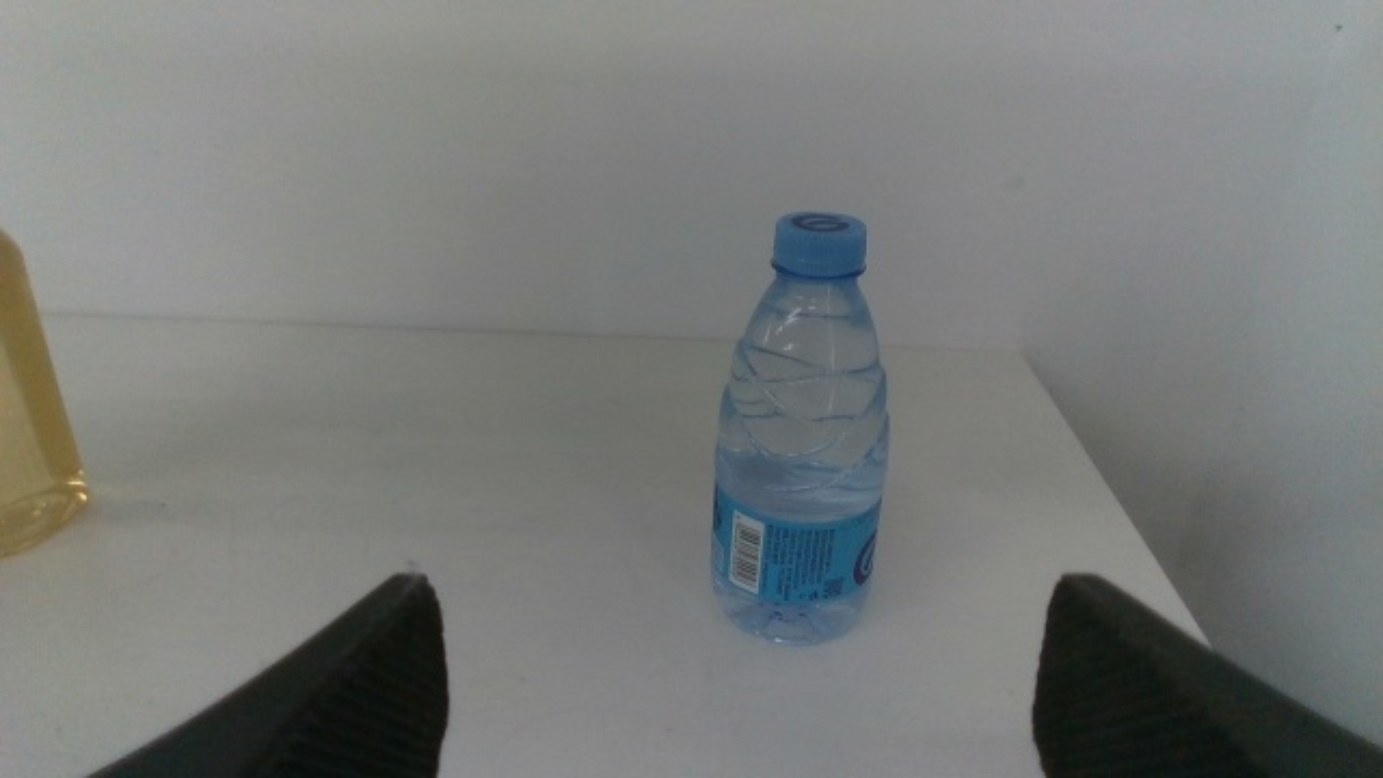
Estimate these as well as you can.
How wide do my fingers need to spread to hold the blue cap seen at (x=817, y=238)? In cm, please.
3.1cm
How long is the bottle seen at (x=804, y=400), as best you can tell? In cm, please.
16.3cm
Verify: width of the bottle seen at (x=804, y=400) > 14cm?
nope
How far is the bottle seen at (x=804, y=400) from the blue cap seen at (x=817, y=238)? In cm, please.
5.7cm
